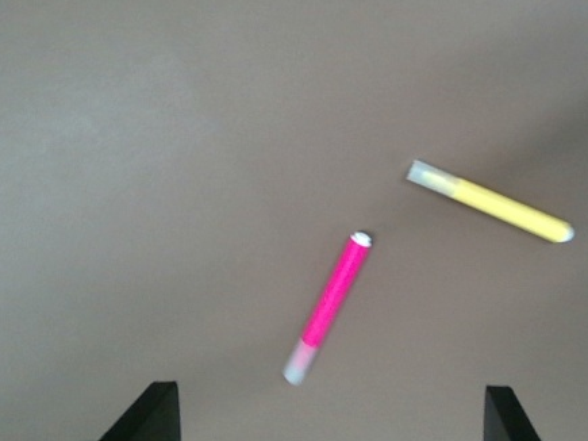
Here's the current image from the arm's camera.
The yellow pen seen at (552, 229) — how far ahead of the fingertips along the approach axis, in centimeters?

23.5

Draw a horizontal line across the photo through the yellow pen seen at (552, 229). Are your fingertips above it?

no

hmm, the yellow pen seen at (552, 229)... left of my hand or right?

right

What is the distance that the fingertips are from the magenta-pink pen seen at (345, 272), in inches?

9.2

